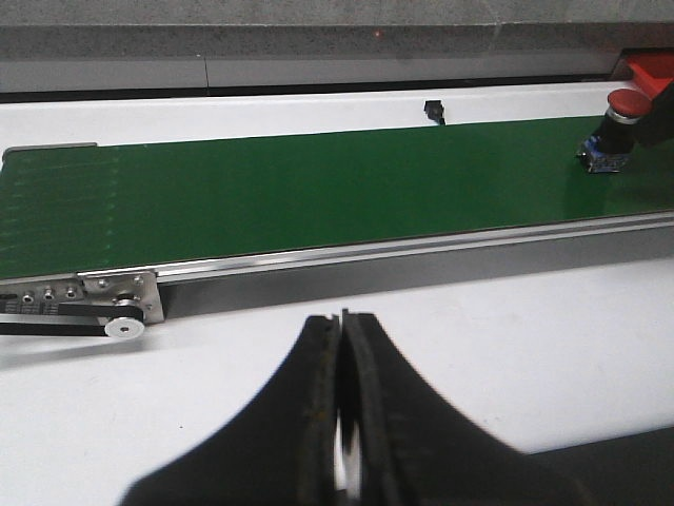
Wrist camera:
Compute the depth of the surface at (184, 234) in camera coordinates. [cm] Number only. 41.0
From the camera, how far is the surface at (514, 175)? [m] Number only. 0.490
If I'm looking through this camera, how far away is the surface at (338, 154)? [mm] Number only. 493
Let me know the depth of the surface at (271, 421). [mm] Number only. 73
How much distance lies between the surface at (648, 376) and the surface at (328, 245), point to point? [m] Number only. 0.288
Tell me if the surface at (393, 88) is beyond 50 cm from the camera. yes
